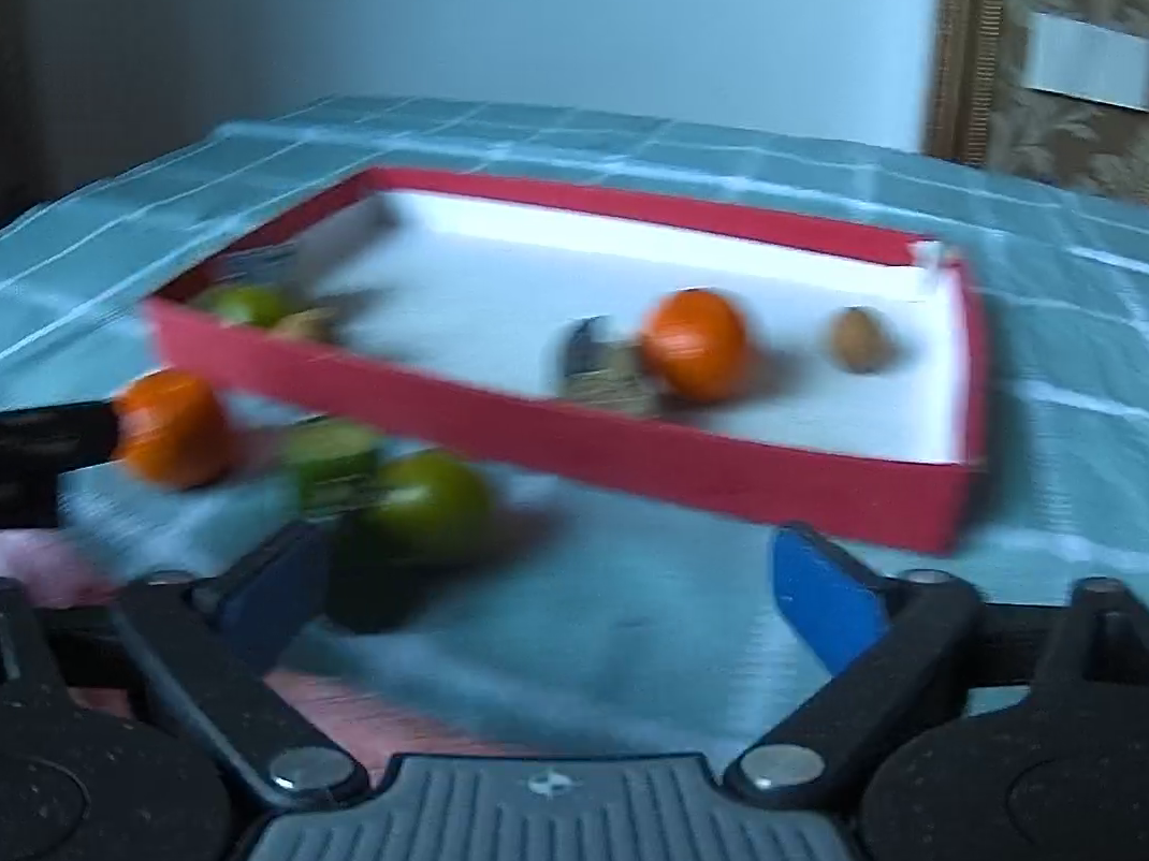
- From where this photo was taken, how far away is the lime at [434, 504]? Use inches. Round it. Leave out the unit.
= 8
- Exceeds 1 in in width: the small orange at [696, 344]? Reply YES or NO.
= YES
- Say the depth of the small orange at [696, 344]. Use inches. Round it. Leave out the unit.
= 11
- What's the range from the camera to the brown nut at [863, 348]? Use inches. Round it. Leave out the unit.
= 12
- Before the grasp: does the lime at [434, 504] fit within a 0.8 in grip aperture? Reply YES or NO.
= NO
